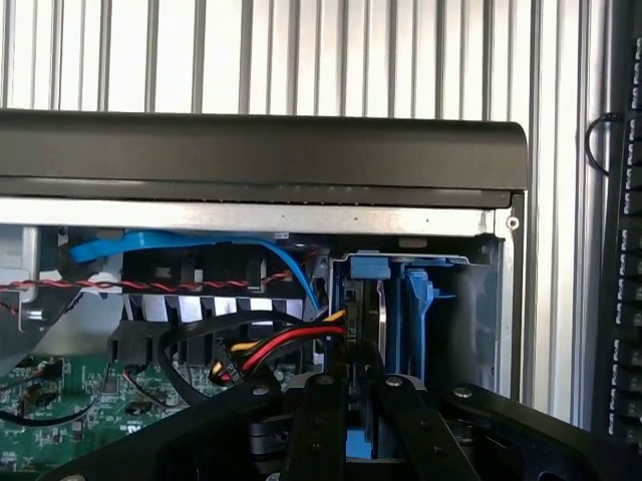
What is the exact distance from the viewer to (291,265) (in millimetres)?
209

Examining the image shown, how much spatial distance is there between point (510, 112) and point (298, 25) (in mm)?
194

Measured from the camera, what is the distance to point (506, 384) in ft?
0.507

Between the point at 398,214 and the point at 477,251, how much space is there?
0.042 meters

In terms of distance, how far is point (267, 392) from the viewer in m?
0.100

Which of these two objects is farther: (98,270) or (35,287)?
(98,270)

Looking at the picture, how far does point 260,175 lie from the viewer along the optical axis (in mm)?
153

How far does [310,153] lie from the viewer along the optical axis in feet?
0.504

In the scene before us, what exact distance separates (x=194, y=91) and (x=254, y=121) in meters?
0.209

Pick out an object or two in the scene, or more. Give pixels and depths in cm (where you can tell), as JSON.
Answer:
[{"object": "disk", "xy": [367, 306], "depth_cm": 17.2}, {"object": "blue cable", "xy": [179, 241]}]

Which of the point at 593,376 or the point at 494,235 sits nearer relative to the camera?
the point at 494,235

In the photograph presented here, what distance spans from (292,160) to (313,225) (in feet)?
0.087

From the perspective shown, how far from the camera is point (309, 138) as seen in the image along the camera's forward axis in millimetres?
154

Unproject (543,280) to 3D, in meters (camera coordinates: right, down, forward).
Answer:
(0.186, 0.030, 0.328)

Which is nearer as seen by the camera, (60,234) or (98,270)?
(60,234)

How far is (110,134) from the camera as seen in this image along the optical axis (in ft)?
0.507

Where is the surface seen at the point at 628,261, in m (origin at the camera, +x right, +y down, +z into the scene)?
(0.234, 0.012, 0.297)

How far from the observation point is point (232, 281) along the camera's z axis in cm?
21.3
